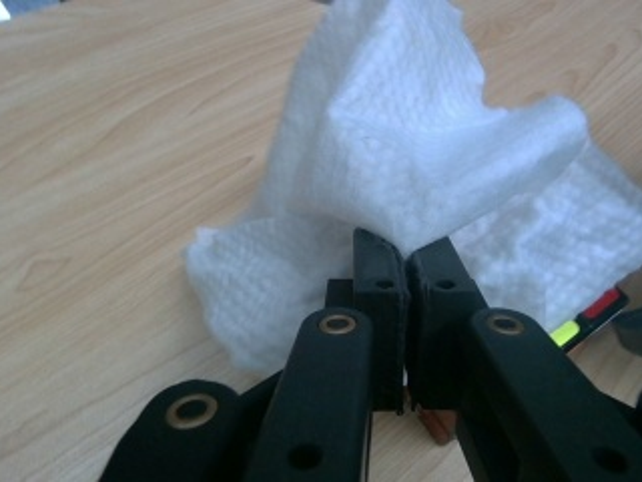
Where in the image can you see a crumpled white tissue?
(420, 151)

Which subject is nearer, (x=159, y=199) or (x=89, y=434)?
(x=89, y=434)

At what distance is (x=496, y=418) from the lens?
0.211 feet

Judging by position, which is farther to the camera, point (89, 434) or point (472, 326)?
point (89, 434)

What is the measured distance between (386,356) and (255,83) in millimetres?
212

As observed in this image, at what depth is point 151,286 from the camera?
0.601 ft

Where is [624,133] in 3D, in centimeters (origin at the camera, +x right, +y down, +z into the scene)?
(17.3, -6.1, 23.3)

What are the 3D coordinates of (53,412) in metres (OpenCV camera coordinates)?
(-0.092, 0.059, 0.157)

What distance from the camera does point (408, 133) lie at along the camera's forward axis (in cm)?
11.0

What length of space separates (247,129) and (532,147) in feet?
0.542

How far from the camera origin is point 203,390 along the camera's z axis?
0.207 ft

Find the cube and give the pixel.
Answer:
(598, 314)

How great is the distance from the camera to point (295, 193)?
0.121 m

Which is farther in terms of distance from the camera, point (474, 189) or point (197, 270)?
point (197, 270)

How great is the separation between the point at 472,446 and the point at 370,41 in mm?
91

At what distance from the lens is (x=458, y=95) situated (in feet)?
0.396

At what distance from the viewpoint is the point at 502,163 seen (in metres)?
0.097

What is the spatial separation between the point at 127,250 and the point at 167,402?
0.481ft

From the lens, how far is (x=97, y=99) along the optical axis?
0.245 metres
